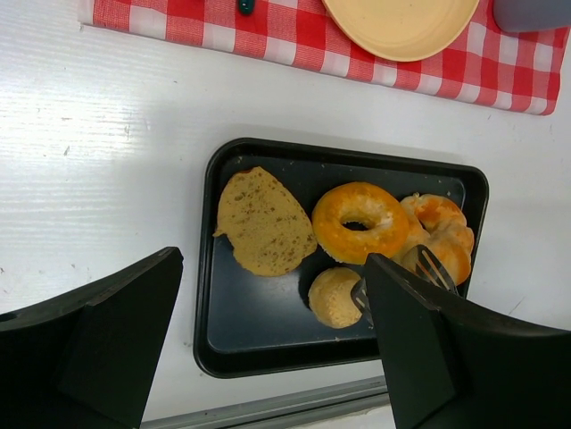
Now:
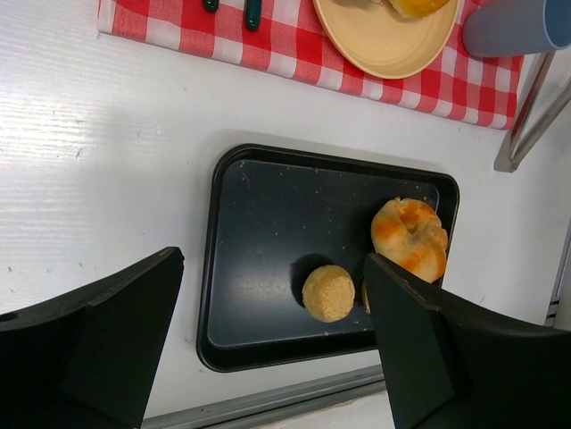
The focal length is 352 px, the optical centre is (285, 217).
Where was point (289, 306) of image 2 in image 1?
[295, 309]
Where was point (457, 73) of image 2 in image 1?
[486, 53]
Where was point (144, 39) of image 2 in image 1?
[127, 29]
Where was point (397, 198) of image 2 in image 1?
[415, 194]
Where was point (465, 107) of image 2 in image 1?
[495, 91]
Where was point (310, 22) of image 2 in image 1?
[311, 2]
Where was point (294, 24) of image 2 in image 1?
[294, 5]
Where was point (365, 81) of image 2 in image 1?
[376, 66]
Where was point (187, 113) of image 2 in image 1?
[179, 106]
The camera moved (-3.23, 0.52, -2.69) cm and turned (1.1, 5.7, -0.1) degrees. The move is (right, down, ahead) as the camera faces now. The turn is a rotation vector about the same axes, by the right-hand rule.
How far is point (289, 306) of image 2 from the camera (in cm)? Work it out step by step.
In image 1: (295, 309)
Lens distortion: small
Without the rotation = (295, 309) rotated by (-1.1, -5.7, 0.1) degrees = (260, 316)
Shift in x = 260 - 289 = -29 px
Pixels from centre = 260 - 285 = -25 px
Depth = (focal length × move right - pixels from centre × move ahead) / shift = (352 × (-3.23) - (-25) × (-2.69)) / (-29) = (-1136.96 - 67.25) / (-29) = -1204.21 / (-29) = 41.5 cm
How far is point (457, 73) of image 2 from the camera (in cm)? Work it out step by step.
In image 1: (486, 53)
Lens distortion: small
Without the rotation = (486, 53) rotated by (-1.1, -5.7, 0.1) degrees = (441, 69)
Shift in x = 441 - 457 = -16 px
Pixels from centre = 441 - 285 = 156 px
Depth = (focal length × move right - pixels from centre × move ahead) / shift = (352 × (-3.23) - 156 × (-2.69)) / (-16) = (-1136.96 - (-419.64)) / (-16) = -717.32 / (-16) = 44.8 cm
